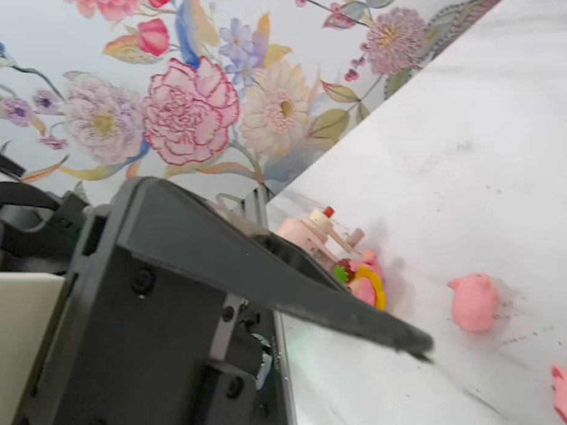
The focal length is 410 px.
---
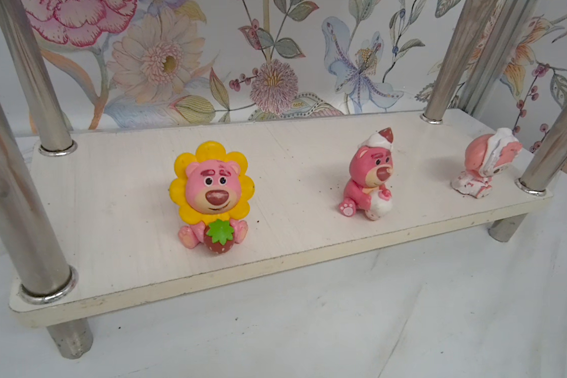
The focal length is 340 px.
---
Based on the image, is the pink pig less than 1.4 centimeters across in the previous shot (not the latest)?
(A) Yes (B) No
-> (B)
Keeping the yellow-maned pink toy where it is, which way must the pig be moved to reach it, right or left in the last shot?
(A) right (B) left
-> (B)
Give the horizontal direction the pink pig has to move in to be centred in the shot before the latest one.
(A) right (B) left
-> (B)
